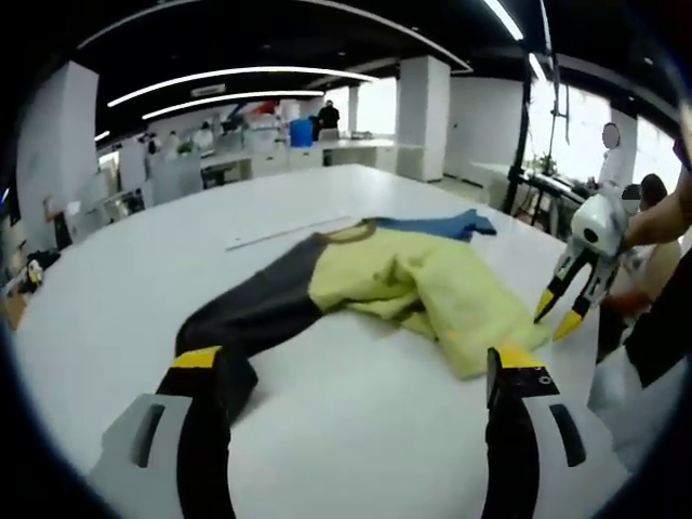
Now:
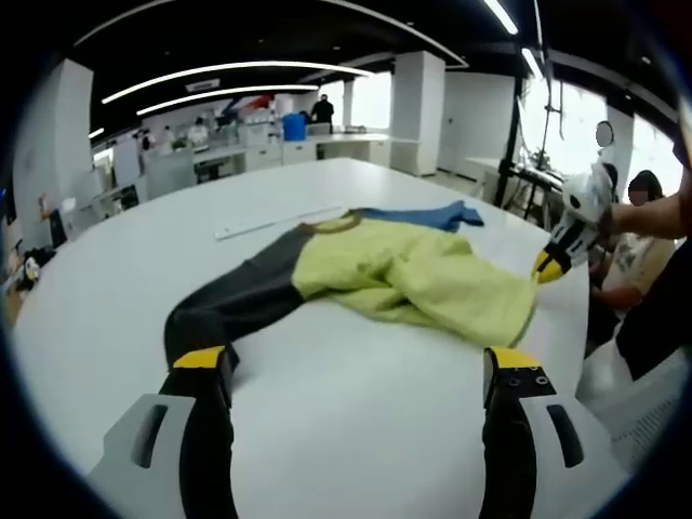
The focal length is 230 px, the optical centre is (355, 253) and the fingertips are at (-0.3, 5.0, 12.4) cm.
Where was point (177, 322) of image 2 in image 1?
[189, 337]
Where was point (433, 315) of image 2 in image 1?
[447, 327]
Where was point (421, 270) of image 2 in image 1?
[437, 280]
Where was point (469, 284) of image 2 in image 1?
[483, 295]
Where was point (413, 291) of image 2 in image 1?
[429, 302]
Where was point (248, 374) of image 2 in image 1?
[266, 392]
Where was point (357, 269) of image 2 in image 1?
[373, 280]
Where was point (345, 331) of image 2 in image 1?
[362, 345]
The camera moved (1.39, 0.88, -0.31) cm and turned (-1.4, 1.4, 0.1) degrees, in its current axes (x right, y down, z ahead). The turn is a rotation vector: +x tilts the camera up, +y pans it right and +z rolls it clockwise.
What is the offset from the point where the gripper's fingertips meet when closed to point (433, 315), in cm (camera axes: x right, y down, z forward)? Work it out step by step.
Same point in image 1: (447, 327)
Lens distortion: too large to triangulate
Estimated depth ≈ 24.2 cm
Right of the camera ≈ 8.8 cm
Down from the camera ≈ 6.9 cm
Offset = (right, down, depth) − fingertips = (8.8, 6.9, 24.2) − (-0.3, 5.0, 12.4) = (9.1, 1.9, 11.8) cm
Between the fingers? no
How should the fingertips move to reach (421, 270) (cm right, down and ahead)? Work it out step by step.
Same point in image 1: (437, 280)
Lens distortion: too large to triangulate
Estimated depth ≈ 28.4 cm
Right of the camera ≈ 8.5 cm
Down from the camera ≈ 2.2 cm
Offset = (right, down, depth) − fingertips = (8.5, 2.2, 28.4) − (-0.3, 5.0, 12.4) = (8.8, -2.8, 16.0) cm
Between the fingers? no
